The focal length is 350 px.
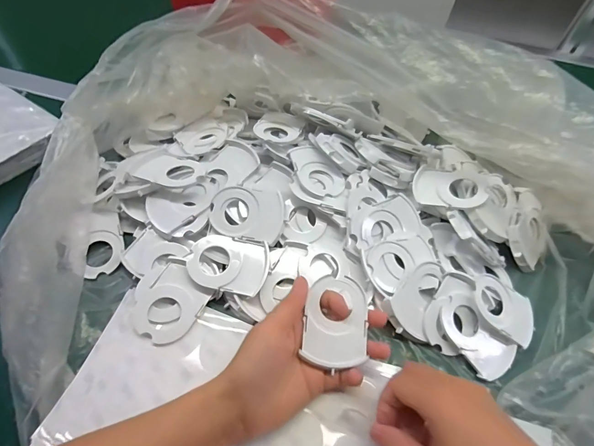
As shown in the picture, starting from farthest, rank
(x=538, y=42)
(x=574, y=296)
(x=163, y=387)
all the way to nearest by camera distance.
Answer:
(x=538, y=42) → (x=574, y=296) → (x=163, y=387)

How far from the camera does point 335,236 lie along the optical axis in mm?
376

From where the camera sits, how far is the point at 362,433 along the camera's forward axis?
28.1cm

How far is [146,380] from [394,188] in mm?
324

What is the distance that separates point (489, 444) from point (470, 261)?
20.3 centimetres

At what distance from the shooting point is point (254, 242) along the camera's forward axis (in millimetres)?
359

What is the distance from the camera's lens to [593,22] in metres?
0.65

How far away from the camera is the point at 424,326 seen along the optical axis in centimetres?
33.6

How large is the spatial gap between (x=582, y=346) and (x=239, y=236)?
13.10 inches

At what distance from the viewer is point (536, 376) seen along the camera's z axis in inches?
12.06

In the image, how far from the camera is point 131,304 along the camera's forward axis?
0.33m

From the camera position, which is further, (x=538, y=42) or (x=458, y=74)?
(x=538, y=42)

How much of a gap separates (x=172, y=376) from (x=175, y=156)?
0.23 metres

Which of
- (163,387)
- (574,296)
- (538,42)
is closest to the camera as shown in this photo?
(163,387)

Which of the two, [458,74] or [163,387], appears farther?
[458,74]

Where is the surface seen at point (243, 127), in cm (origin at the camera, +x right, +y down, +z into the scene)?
(-6.6, -11.9, 42.9)

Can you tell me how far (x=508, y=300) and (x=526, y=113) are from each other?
203mm

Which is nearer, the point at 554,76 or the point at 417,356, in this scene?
the point at 417,356

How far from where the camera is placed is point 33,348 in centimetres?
28.2

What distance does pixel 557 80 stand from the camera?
372 mm

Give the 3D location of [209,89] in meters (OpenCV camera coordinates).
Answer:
(-0.104, -0.159, 0.413)

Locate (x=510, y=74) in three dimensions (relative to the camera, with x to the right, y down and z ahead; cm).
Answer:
(23.3, -16.2, 37.8)

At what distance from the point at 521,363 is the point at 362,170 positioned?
24.8 centimetres
